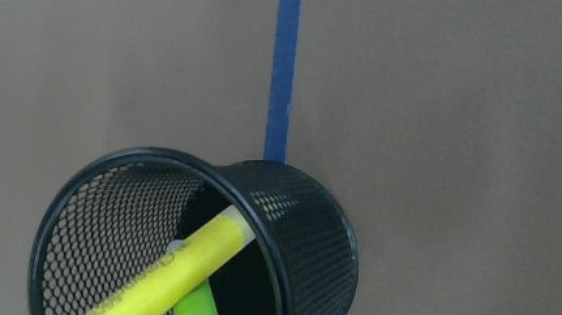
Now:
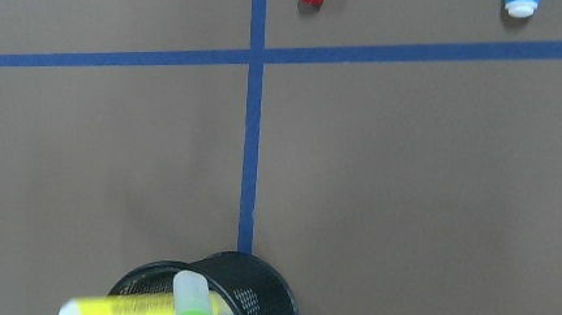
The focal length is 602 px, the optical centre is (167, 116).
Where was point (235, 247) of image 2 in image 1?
[262, 156]
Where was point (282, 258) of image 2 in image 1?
[331, 172]
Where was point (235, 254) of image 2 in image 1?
[262, 163]
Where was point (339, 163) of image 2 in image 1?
[426, 27]
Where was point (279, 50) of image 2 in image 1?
out of view
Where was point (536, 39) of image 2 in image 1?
out of view
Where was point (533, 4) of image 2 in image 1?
out of view
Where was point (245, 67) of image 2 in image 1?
out of view
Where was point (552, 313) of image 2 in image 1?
out of view
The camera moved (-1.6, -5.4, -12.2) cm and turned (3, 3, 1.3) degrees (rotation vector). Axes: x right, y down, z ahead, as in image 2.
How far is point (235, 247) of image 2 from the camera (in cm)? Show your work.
Match in image 1: (262, 156)
Lens distortion: small
Without the rotation = (262, 156) rotated by (-3, -3, -1.3) degrees = (232, 186)
Parallax in y = 186 − 247 = -61 px
Pixels from centre = 186 − 116 = 70 px
Depth = (focal length × move down − pixels from centre × move ahead) / parallax = (602 × (-5.4) − 70 × (-12.2)) / (-61) = (-3250.8 − (-854)) / (-61) = -2396.8 / (-61) = 39.3 cm
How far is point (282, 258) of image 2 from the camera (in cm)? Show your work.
Match in image 1: (331, 172)
Lens distortion: small
Without the rotation = (331, 172) rotated by (-3, -3, -1.3) degrees = (300, 200)
Parallax in y = 200 − 258 = -58 px
Pixels from centre = 200 − 116 = 84 px
Depth = (focal length × move down − pixels from centre × move ahead) / parallax = (602 × (-5.4) − 84 × (-12.2)) / (-58) = (-3250.8 − (-1024.8)) / (-58) = -2226 / (-58) = 38.4 cm
